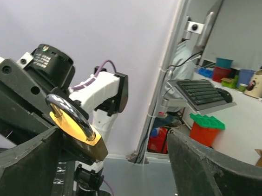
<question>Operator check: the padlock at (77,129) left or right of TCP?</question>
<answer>left</answer>
